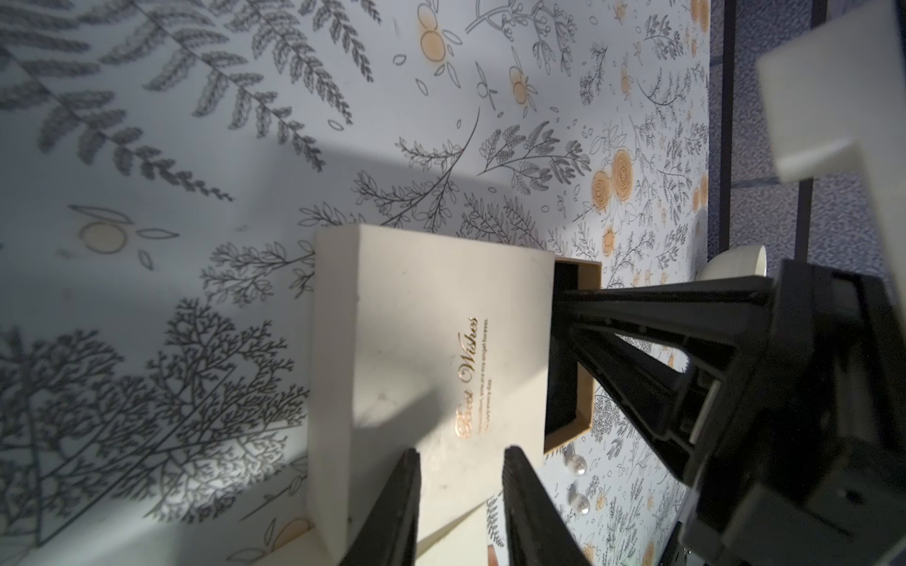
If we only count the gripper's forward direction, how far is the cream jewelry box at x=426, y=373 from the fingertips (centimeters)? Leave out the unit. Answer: 1.3
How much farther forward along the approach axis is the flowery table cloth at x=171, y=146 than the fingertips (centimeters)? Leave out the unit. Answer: 2.7
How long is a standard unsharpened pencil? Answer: About 19 cm
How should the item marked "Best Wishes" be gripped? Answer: Gently, by its sides
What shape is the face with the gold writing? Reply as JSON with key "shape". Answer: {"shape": "square"}
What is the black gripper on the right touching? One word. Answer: Box
